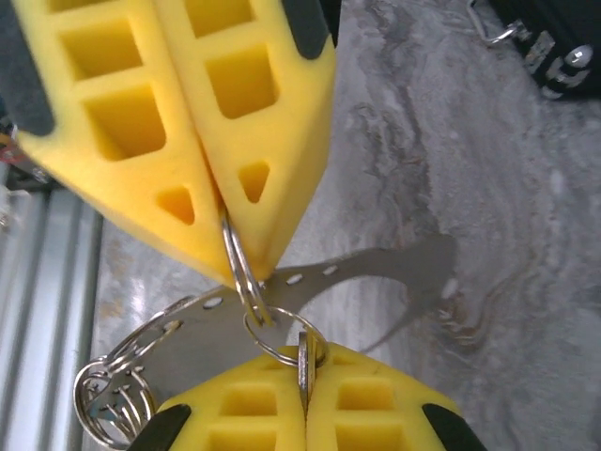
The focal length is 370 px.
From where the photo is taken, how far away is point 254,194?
0.063 meters

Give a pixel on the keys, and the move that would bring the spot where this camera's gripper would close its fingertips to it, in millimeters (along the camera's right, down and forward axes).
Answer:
(303, 363), offset (-1, -7, -16)

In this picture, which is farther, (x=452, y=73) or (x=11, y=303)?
(x=452, y=73)

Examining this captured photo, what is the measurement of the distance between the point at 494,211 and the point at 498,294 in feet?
0.281

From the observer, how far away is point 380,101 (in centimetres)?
42.4

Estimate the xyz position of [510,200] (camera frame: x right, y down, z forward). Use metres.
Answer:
(0.207, -0.025, 0.362)

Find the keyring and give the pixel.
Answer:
(237, 260)

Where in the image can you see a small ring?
(279, 337)

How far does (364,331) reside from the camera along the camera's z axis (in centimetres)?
29.4

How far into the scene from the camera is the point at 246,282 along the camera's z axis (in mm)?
65

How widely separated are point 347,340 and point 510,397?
128mm

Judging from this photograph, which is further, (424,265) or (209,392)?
(424,265)

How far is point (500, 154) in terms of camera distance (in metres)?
0.391

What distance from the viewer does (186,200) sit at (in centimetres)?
5.9

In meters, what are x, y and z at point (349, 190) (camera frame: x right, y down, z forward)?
(0.047, -0.035, 0.361)

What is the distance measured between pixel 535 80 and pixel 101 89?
1.717 feet

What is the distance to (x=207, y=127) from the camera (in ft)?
0.190

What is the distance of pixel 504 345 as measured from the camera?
292mm

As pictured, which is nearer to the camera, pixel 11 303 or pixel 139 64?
pixel 139 64

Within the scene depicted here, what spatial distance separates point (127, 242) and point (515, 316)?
0.339m
